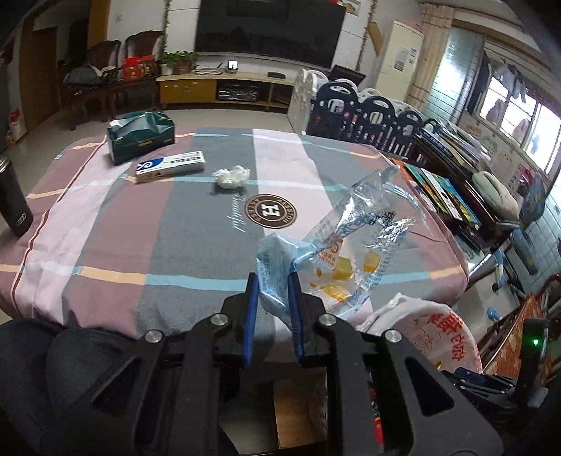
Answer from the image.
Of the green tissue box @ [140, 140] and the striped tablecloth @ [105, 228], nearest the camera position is the striped tablecloth.
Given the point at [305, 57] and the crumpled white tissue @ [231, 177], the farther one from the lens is the point at [305, 57].
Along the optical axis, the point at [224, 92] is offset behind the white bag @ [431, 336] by 65.1 inches.
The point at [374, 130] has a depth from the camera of 60.2 inches.
